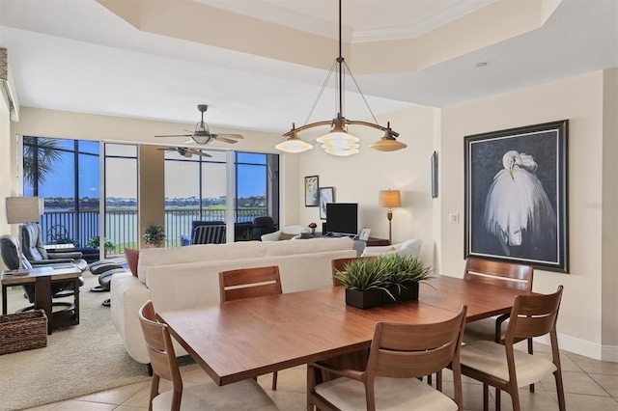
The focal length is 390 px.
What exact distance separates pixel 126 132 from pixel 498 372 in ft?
22.2

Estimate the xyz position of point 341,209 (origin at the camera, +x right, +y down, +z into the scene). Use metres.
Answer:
(0.56, 0.08, 6.86)

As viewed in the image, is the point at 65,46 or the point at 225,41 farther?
the point at 65,46

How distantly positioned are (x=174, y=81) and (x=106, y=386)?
3461 millimetres

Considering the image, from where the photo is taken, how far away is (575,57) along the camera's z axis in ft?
9.74

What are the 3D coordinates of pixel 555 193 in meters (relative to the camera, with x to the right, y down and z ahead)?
(2.22, -0.11, 3.54)

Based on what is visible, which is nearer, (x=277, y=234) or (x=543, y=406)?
(x=543, y=406)

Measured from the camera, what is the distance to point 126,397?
104 inches

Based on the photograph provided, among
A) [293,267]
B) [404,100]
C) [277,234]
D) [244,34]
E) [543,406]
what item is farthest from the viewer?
[277,234]

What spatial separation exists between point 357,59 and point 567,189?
85.2 inches

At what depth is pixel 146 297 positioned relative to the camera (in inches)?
117

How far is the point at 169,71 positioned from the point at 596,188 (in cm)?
437

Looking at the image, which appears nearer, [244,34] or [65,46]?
[244,34]

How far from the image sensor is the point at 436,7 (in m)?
2.96

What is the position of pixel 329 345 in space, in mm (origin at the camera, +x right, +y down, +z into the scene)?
(84, 567, 1587)

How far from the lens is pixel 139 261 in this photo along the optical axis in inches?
123

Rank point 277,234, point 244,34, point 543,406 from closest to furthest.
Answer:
point 543,406
point 244,34
point 277,234

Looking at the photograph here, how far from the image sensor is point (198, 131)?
5961 mm

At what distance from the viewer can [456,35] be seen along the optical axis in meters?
3.02

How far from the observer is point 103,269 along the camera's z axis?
5.16m

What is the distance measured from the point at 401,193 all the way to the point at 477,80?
2.75 meters

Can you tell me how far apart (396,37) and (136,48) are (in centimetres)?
208

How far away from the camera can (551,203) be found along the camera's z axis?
357cm
